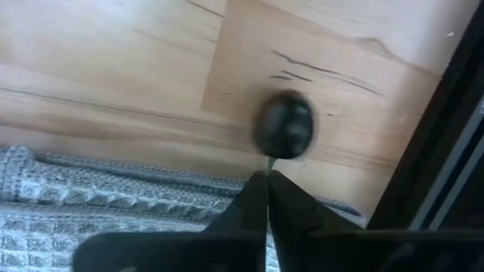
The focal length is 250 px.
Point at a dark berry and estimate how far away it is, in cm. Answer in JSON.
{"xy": [285, 126], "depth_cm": 9.3}
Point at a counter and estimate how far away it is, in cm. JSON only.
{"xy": [136, 68], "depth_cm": 8.5}
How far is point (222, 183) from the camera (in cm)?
10.4
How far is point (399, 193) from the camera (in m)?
0.128
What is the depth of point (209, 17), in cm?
8.5
